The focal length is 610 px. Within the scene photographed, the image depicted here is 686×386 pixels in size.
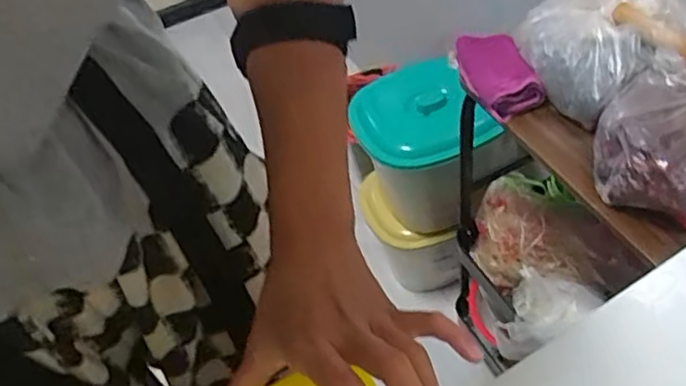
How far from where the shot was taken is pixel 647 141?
22.14 inches

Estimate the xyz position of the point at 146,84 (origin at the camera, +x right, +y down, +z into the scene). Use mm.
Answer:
(-114, -64, 428)

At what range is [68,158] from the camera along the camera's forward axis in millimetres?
386

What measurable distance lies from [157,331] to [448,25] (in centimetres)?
89.5

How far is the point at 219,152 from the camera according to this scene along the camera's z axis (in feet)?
1.625

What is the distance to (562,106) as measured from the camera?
687 mm

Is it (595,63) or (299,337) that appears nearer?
(299,337)

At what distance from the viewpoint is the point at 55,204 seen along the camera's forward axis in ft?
1.238

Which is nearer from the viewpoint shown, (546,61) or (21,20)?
(21,20)

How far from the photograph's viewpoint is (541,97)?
70.1 cm

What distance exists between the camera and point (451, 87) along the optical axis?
1.087 meters

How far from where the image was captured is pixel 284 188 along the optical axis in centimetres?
38.8

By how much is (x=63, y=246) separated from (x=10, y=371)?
0.112m

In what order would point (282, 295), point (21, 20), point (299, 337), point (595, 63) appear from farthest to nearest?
point (595, 63) → point (282, 295) → point (299, 337) → point (21, 20)

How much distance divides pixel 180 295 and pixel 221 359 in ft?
0.410

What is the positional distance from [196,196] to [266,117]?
0.355ft

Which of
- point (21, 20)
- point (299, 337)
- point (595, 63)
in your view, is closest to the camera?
point (21, 20)

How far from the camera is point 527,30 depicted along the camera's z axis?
28.56 inches

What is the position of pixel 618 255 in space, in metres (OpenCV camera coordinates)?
(0.412, 0.091, 0.842)

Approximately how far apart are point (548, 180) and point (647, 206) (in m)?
0.421

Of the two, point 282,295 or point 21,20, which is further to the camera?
point 282,295

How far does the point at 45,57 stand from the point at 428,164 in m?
0.849

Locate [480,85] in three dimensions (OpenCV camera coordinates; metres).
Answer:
(0.166, -0.127, 0.724)
